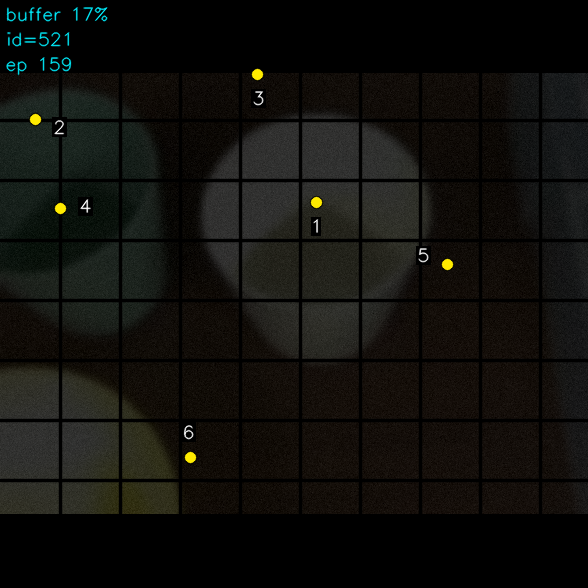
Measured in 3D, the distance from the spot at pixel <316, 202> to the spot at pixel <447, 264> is 6.6 centimetres.
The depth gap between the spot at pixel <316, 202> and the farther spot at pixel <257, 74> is 7.0 centimetres.
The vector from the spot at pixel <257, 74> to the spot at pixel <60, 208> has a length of 12.0 centimetres.
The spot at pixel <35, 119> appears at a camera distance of 34.1 centimetres.
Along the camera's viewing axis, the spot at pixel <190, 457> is 36.4 centimetres out.
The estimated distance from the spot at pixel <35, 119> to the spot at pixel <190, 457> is 14.4 centimetres.
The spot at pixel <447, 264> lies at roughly 39.2 centimetres from the camera.
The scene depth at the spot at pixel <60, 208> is 38.6 centimetres.
